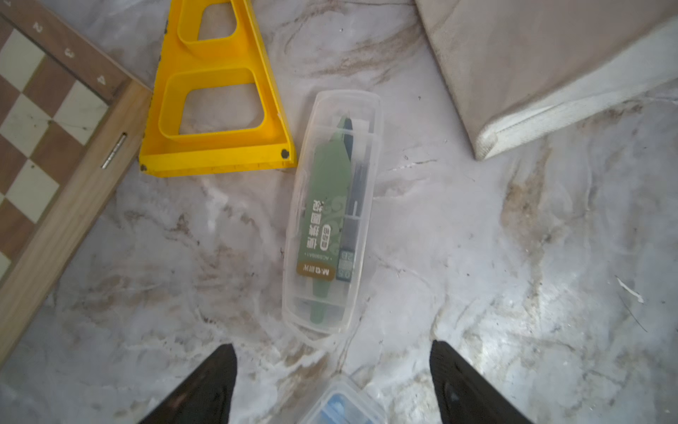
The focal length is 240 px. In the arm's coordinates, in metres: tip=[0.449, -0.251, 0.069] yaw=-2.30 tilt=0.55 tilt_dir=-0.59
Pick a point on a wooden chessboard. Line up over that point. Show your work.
Wooden chessboard: at (74, 106)
Going straight down, the gripper lands at: (341, 321)
Gap right in the image ≈ -0.149 m
Gap up in the image ≈ 0.114 m
Image right, in the arm's axes = (cos(yaw), sin(yaw)) = (cos(-2.30), sin(-2.30)) = (-0.666, -0.746)
Image up, in the arm's axes = (-sin(yaw), cos(yaw)) = (0.746, -0.666)
Move = gap right × image right + gap up × image up = -0.149 × (-0.666, -0.746) + 0.114 × (0.746, -0.666) = (0.184, 0.035) m
New position = tip + move = (0.449, -0.251) + (0.184, 0.035) = (0.633, -0.216) m
Distance to move = √(0.184² + 0.035²) = 0.187 m
Already lined up (within 0.02 m)? 0.187 ≥ 0.02, so no
